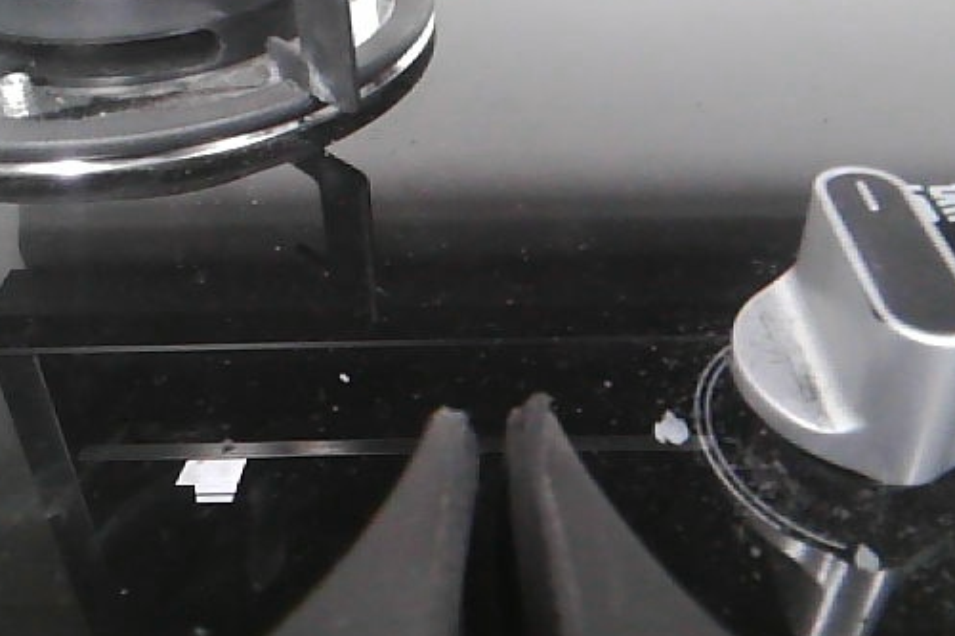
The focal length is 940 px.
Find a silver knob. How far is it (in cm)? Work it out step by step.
Location: (866, 363)
Endpoints: (819, 456), (943, 238)
Size in the image = √((943 − 819)² + (456 − 238)²) = 251 px
Physical size ≈ 4.2 cm
Distance = focal length × physical size ÷ size in the image = 940 × 4.2 ÷ 251 = 15.7 cm
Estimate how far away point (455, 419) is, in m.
0.11
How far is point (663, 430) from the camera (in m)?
0.17
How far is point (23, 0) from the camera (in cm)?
26.5
